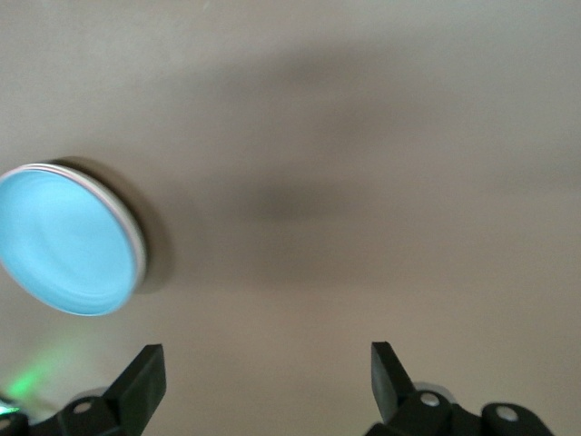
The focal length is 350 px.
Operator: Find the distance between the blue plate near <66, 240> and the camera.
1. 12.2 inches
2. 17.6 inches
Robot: 2. 17.6 inches
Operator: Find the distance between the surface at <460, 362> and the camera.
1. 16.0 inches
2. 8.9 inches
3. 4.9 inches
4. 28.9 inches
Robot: 1. 16.0 inches
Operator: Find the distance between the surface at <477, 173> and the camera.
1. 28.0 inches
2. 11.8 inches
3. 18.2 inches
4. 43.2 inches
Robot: 2. 11.8 inches
